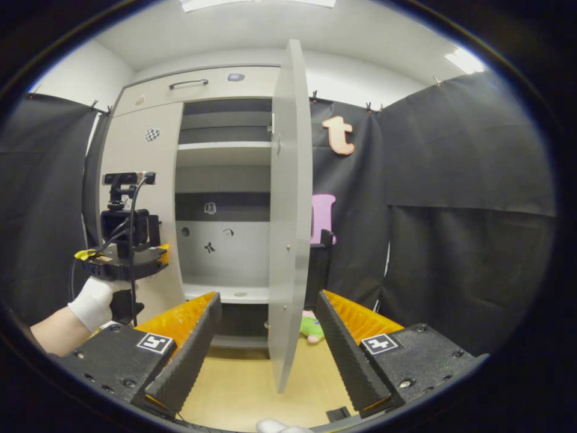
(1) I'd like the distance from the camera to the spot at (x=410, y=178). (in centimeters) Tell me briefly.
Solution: The depth is 90.1cm.
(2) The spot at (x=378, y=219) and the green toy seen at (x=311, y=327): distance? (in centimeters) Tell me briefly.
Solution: Close to 79.7cm.
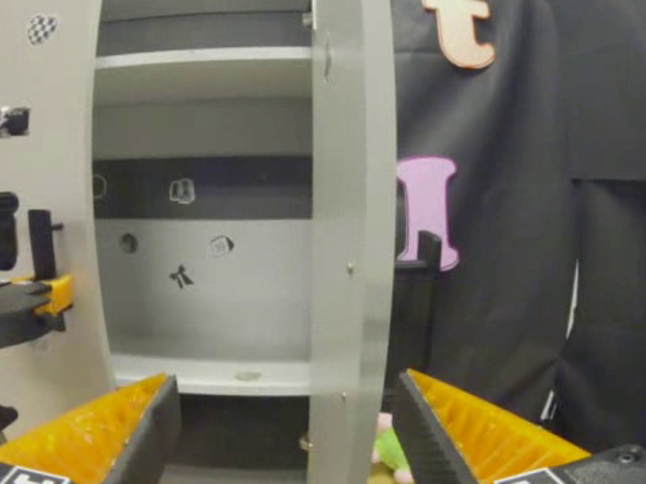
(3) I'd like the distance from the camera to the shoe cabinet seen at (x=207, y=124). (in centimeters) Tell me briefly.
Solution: The depth is 74.4cm.
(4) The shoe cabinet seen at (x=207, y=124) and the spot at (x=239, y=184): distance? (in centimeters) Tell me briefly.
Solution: Close to 14.0cm.
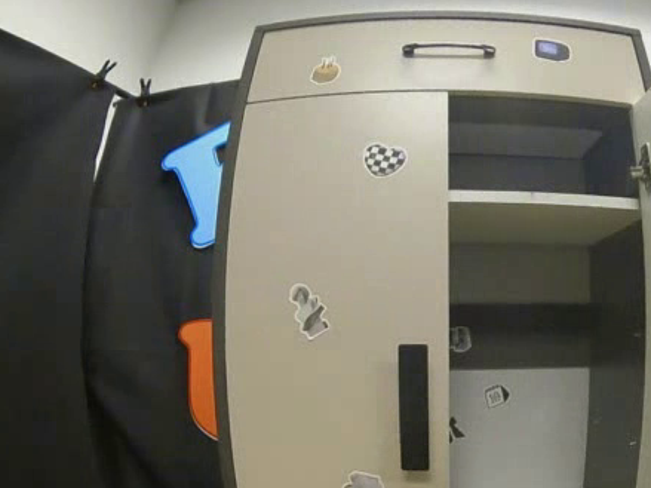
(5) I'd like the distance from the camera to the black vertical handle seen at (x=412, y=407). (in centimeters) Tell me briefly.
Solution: The depth is 42.8cm.
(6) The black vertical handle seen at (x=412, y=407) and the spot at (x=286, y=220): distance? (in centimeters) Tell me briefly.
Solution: Close to 26.7cm.
